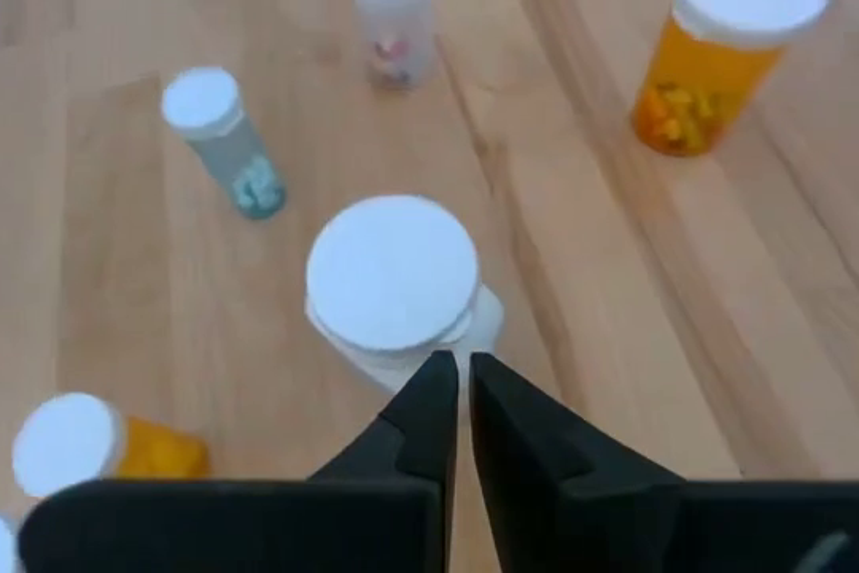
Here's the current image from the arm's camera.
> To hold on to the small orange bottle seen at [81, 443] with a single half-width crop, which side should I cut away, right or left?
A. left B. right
B
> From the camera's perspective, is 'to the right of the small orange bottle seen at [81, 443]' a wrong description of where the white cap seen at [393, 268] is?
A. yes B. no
B
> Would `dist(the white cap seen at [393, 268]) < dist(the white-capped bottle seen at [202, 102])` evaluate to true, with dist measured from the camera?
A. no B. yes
B
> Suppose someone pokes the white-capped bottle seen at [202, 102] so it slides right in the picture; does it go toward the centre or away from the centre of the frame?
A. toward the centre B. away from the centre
A
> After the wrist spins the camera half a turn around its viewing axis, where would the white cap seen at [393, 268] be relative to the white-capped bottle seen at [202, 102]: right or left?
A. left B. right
A
